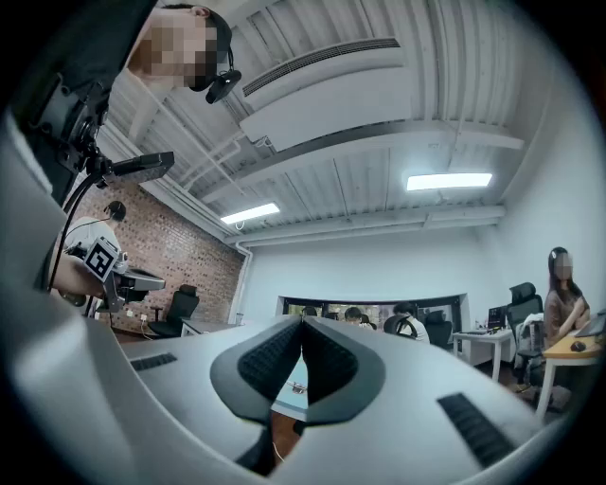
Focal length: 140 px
Question: Between the spot at pixel [395, 292] and the spot at pixel [306, 252], which is nearer the lens?
Answer: the spot at pixel [395, 292]

Question: How much distance separates the camera from the brick wall seen at [181, 251] in meters?
Answer: 1.94 m

Question: What is the Euclidean distance between the brick wall seen at [181, 251] and the spot at pixel [334, 267] in meters?
Answer: 2.68 m

